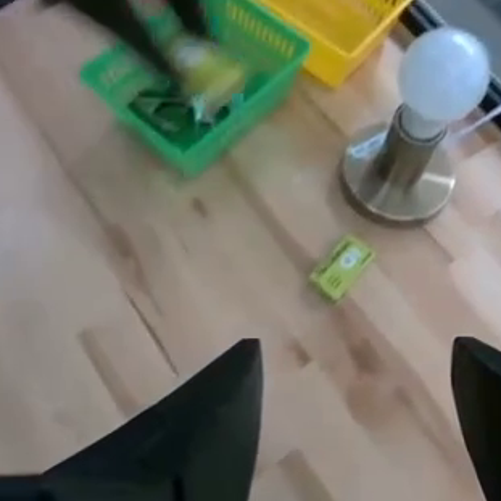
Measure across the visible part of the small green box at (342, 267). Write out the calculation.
True size ≈ 5.2 cm
Edges: (321, 291), (363, 244)
Apparent size = √((363 − 321)² + (291 − 244)²) = 63 px
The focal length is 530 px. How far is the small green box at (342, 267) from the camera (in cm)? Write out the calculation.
Distance = focal length × true size / apparent size = 530 × 5.2 / 63 = 43.7 cm
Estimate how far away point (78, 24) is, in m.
0.479
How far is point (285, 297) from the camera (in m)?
0.408
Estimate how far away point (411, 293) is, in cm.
42.2
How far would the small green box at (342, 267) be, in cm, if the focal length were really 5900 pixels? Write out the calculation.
Distance = focal length × true size / apparent size = 5900 × 5.2 / 63 = 487.0 cm
